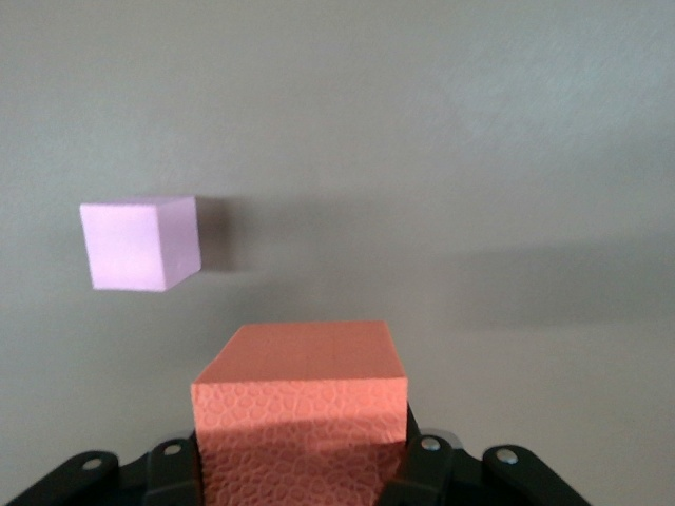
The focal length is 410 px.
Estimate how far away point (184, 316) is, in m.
0.37
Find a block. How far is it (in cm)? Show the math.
Position in the image: (301, 403)
Edges: (194, 413), (405, 413)
Span in pixels = 405 - 194 = 211 px
Actual span: about 6.1 cm
Distance from the camera = focal length * actual span / span in pixels = 410 * 6.1 / 211 = 11.9 cm
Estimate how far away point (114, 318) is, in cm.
37.9
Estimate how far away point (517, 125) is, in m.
0.29
